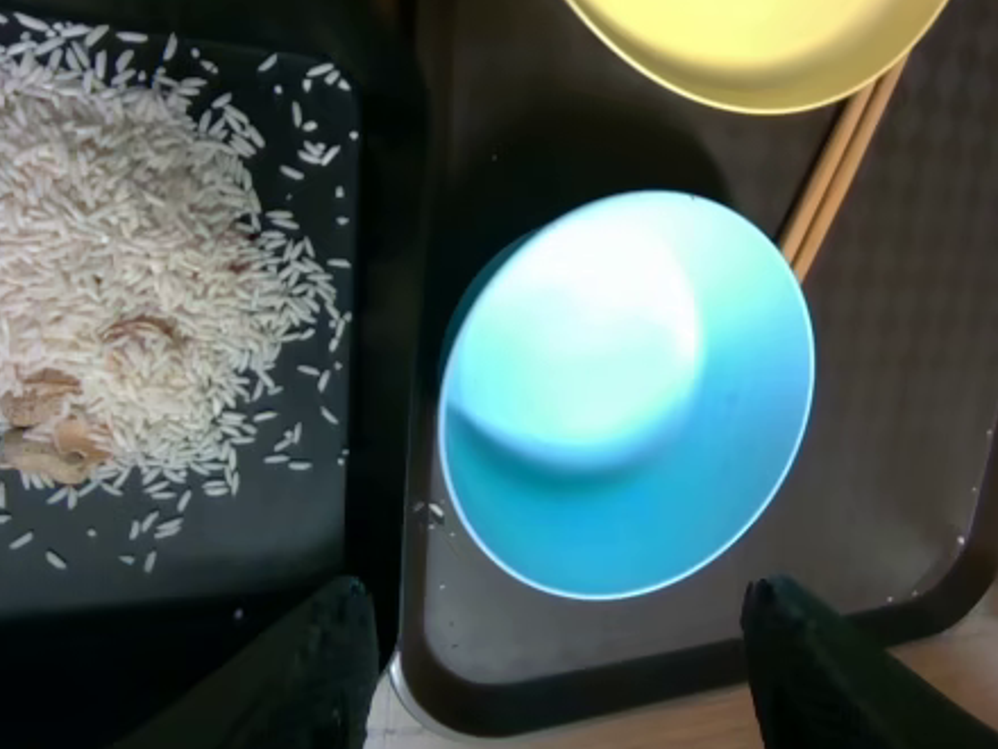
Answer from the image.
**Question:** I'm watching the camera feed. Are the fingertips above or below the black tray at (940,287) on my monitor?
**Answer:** Below

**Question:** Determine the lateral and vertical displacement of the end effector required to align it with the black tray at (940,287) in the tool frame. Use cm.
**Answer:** 16.4 cm right, 3.9 cm down

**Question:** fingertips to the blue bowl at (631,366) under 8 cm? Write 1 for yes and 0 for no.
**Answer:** 0

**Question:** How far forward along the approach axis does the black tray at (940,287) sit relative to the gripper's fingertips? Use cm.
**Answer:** Approx. 22.1 cm

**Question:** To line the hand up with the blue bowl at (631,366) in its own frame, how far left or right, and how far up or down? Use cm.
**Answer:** 2.7 cm right, 4.3 cm down

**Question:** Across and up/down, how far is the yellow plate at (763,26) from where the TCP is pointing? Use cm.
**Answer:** 7.0 cm right, 6.3 cm up

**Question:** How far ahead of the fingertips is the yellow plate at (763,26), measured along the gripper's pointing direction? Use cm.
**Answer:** Approx. 19.7 cm

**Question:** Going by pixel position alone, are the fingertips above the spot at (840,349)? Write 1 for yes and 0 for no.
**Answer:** 0

